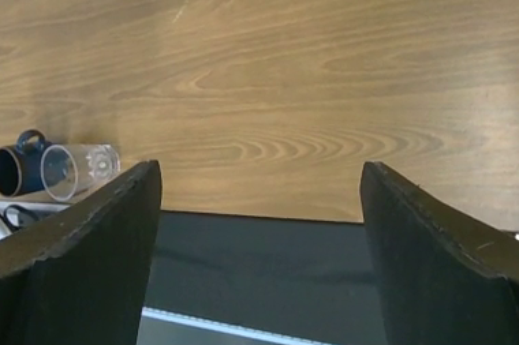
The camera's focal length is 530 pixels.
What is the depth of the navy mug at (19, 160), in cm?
66.2
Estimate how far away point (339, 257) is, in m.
0.50
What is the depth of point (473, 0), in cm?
42.1
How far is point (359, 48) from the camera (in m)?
0.47
